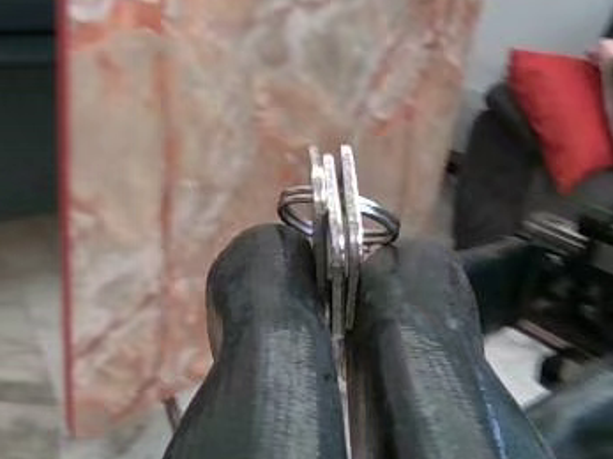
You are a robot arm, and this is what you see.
[request] what depth is the point at (221, 225) at
[reply] 982 mm
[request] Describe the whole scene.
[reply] Two dark gripper fingers pinch a few thin metal pieces joined by a metal ring. Below them is a surface with a mottled orange, cream and grey pattern and a red edge. In the blurry background on the right, a red cushion rests on a dark seat.
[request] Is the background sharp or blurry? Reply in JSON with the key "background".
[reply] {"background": "blurry"}
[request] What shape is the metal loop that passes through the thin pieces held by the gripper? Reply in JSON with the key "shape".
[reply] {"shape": "ring"}
[request] Where along the depth axis is the spot at (332, 219), counting from the camera?
[reply] 101 mm
[request] what is distance of the point at (320, 29) to the camera
[reply] 1008 mm
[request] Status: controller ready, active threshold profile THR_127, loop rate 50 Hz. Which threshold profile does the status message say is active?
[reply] The active threshold profile is THR_127.
